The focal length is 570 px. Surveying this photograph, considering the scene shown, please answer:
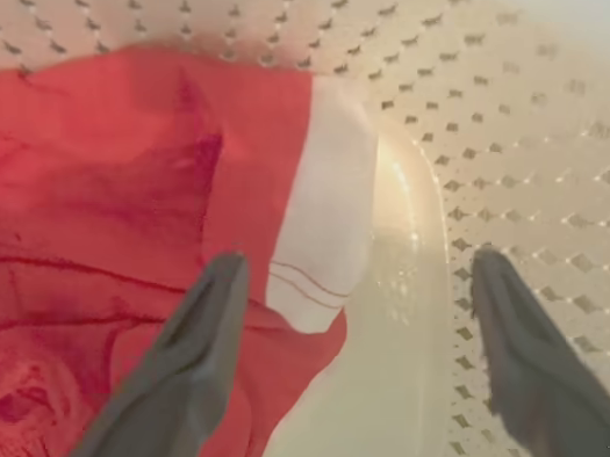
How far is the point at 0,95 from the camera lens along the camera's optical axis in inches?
7.48

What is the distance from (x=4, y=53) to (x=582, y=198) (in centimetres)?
16.9

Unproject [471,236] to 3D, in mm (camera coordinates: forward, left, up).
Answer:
(202, -60, -3)

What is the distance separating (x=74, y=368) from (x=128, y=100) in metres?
0.09

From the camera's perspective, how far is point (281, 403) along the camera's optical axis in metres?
0.21

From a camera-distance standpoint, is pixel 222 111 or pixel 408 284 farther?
pixel 408 284

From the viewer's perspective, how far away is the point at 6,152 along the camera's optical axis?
7.90 inches

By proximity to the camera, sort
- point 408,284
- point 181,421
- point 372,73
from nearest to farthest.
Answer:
point 181,421
point 372,73
point 408,284

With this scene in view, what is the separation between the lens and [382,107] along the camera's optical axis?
197mm

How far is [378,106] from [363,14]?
0.205 feet

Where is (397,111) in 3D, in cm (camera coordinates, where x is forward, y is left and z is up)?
(19.4, -3.2, 4.0)

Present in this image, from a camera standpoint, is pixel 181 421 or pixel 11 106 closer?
pixel 181 421

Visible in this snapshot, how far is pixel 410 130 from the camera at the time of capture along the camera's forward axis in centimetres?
19.9

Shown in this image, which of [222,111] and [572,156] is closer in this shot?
[572,156]

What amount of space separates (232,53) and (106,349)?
110 mm

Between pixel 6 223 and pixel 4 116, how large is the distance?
0.119 feet

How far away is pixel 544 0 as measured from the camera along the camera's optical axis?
0.11 m

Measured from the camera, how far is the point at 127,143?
0.20 m

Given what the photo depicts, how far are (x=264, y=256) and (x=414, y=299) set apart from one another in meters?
0.08

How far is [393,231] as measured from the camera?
230 mm

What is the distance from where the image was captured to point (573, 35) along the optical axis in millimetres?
111

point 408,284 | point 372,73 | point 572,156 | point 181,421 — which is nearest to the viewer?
point 181,421

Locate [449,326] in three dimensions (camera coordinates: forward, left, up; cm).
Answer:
(22.3, -5.7, -3.9)
